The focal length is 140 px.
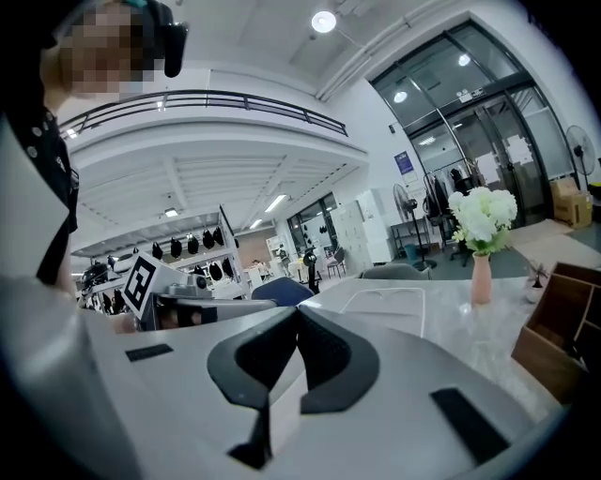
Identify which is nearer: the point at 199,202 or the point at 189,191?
the point at 189,191

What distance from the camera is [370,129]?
2712mm

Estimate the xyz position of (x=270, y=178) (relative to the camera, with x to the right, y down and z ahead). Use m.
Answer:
(-0.685, -1.342, 3.150)

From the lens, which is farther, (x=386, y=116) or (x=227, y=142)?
(x=386, y=116)

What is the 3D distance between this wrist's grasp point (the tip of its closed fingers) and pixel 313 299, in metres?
0.645

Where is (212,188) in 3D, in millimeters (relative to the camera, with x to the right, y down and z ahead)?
(-1857, -993, 2644)

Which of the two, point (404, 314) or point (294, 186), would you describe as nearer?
point (404, 314)

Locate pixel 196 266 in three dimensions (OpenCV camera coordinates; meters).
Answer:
(-1.329, 0.403, 1.559)

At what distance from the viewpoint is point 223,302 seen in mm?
114

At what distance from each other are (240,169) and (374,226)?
296.8 centimetres

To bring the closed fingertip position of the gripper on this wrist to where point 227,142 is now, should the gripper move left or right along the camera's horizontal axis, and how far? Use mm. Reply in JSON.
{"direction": "left", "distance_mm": 848}

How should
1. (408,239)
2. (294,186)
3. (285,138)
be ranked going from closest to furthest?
(285,138) < (408,239) < (294,186)

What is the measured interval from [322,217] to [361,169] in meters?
1.969

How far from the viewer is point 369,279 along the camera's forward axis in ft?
2.170

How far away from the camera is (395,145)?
95.29 inches

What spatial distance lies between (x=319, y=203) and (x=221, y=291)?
12.901 ft

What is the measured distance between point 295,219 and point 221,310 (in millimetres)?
4933

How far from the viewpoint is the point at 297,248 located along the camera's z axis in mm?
5031

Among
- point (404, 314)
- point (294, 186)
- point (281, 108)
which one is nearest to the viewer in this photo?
point (404, 314)

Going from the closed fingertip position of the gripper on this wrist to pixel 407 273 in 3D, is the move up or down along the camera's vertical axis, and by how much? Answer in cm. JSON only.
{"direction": "down", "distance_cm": 13.2}

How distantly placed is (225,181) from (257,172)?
68.7 cm

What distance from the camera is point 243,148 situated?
5.190 ft

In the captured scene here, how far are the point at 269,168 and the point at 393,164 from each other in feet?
8.833

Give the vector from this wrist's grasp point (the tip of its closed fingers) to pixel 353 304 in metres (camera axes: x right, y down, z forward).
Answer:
(0.158, 0.142, 0.255)

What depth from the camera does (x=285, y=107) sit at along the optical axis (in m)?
2.224

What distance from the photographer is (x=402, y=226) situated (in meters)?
2.722

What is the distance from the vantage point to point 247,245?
4952 mm
